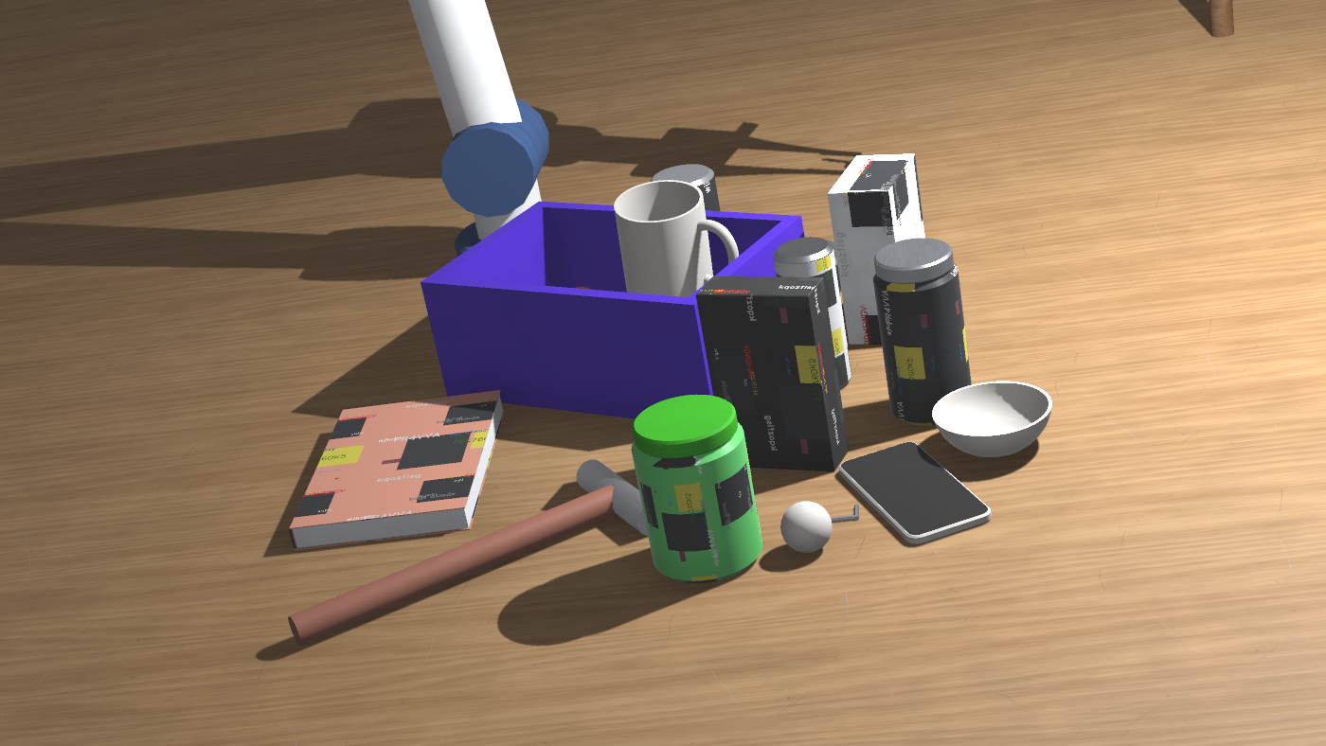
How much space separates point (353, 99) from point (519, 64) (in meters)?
0.243

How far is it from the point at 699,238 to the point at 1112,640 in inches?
24.34

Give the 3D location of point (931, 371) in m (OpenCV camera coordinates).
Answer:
(0.225, -0.001, 1.739)

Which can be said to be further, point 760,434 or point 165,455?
point 165,455

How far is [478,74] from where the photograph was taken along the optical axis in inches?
85.34

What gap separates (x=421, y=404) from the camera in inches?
75.95

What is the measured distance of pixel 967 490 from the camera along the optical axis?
5.377 ft

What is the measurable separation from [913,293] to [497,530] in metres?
0.392

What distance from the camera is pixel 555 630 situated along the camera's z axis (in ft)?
5.149

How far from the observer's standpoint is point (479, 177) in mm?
2196

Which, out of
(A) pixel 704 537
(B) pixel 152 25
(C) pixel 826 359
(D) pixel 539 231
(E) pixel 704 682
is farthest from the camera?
(B) pixel 152 25

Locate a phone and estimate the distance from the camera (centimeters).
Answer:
(914, 492), 165.0 centimeters

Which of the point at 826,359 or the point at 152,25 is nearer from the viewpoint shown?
the point at 826,359

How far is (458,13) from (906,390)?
687mm

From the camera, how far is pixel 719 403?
1.587 meters

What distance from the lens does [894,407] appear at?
5.828 ft

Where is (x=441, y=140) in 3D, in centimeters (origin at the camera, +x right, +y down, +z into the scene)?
(-29.0, -30.5, 272.8)

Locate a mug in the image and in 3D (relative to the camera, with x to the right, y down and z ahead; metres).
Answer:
(667, 239), at (0.004, -0.121, 1.873)

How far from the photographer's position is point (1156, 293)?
1929 mm
